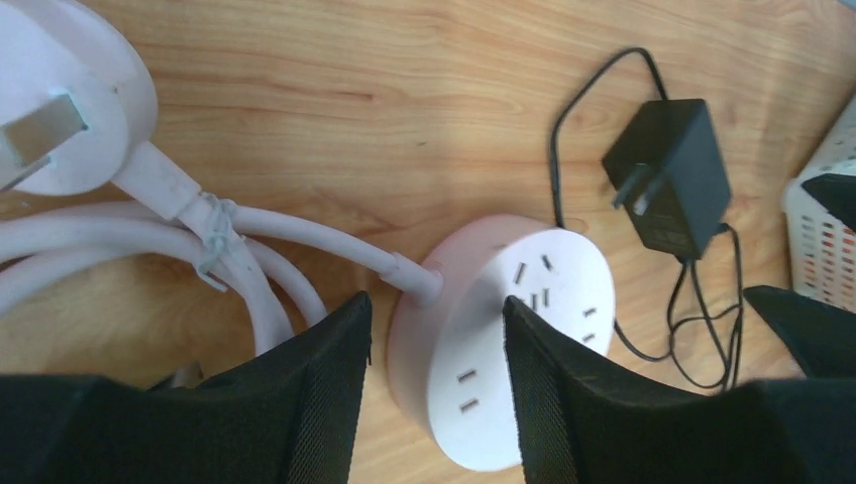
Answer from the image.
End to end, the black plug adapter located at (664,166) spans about 8 cm.
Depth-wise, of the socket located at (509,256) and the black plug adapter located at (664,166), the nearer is the socket.
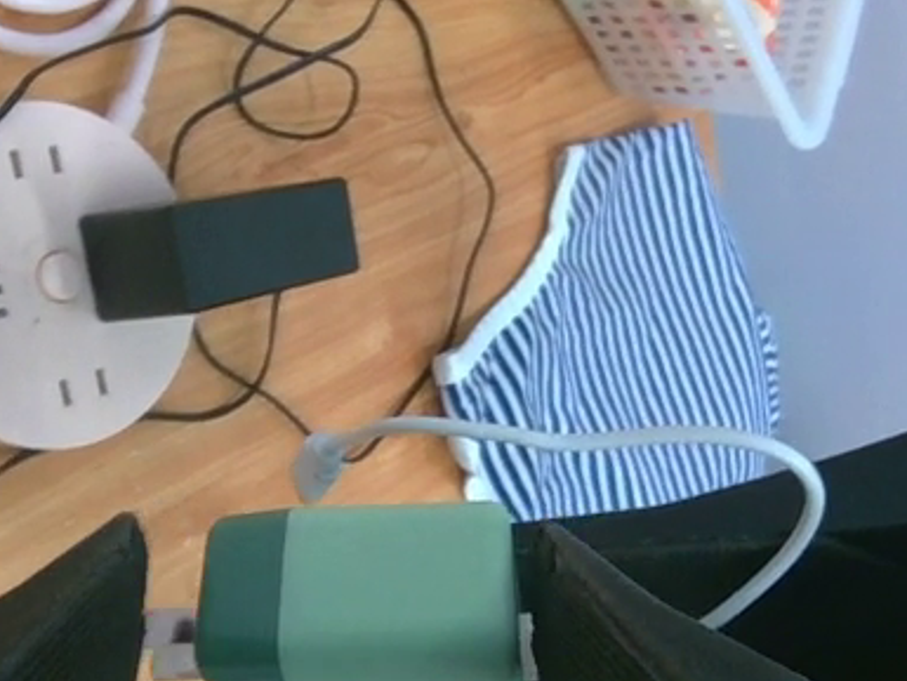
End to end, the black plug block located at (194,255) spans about 8 cm.
